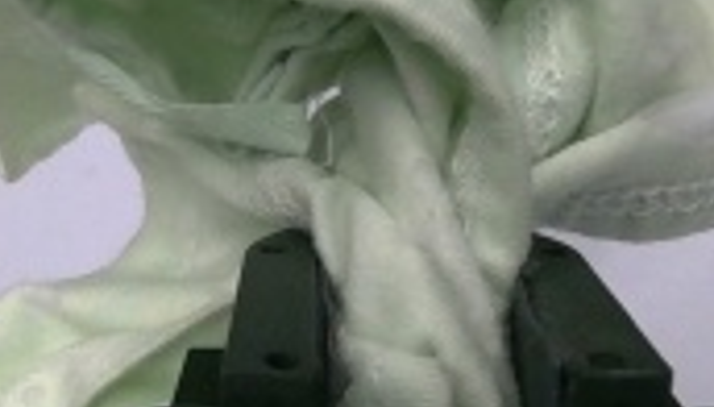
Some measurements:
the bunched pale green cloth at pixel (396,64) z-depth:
3.9 inches
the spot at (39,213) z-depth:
12.2 inches
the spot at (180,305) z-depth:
4.7 inches
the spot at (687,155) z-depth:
4.1 inches
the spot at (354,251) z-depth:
3.9 inches
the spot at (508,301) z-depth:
3.9 inches
